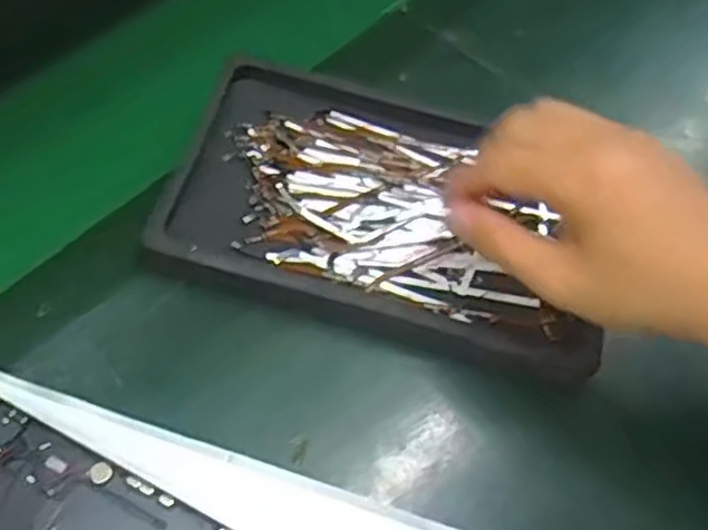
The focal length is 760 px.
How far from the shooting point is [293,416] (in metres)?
0.386

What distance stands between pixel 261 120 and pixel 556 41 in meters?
0.237

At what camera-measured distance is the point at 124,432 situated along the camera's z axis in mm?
359

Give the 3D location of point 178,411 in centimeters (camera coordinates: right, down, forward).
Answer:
(-8.8, 7.4, 37.8)

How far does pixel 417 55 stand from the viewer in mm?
532

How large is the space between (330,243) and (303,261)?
0.019m

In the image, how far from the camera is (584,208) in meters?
0.329

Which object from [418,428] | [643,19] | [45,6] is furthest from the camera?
[45,6]

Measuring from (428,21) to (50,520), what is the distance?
410 mm

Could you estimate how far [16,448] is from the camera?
34.9 centimetres

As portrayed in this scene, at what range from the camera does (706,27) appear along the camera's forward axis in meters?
0.592

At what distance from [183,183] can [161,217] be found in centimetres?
2.9

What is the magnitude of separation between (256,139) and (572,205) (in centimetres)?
19.9

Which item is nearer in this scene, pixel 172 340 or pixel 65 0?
pixel 172 340

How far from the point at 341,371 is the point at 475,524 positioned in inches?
4.00

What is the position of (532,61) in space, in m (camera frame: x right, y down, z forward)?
(0.127, -0.145, 0.551)

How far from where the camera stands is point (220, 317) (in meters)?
0.410

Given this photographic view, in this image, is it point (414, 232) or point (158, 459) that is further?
point (414, 232)

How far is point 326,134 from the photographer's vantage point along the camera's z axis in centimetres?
46.2

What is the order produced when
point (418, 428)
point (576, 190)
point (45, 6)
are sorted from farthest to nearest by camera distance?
1. point (45, 6)
2. point (418, 428)
3. point (576, 190)

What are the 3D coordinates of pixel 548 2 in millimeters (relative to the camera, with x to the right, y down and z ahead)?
(145, -196, 577)

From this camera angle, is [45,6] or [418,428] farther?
[45,6]

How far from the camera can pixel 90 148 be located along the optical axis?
0.682 metres
